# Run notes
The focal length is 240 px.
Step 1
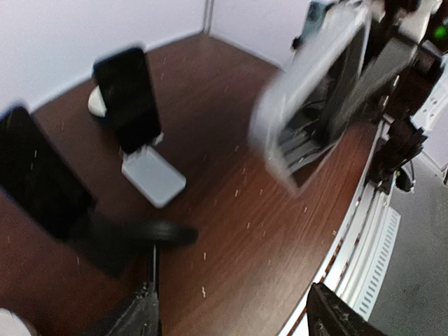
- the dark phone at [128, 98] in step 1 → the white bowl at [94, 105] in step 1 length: 0.205 m
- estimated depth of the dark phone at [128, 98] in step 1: 0.266 m
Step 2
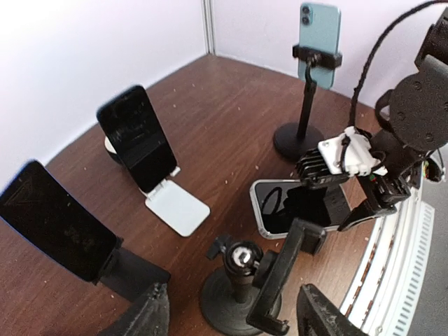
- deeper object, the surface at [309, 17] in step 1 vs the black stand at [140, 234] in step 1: The surface at [309, 17] in step 1
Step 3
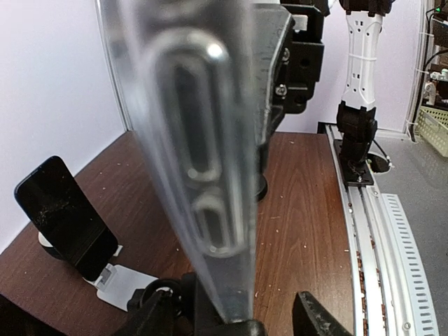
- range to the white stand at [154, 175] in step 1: 0.388 m
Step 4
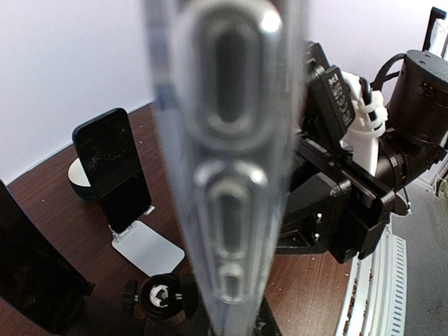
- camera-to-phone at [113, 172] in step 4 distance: 0.245 m
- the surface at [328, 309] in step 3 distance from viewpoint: 0.256 m
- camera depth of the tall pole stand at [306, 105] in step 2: 0.409 m
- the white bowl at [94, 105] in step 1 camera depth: 0.405 m
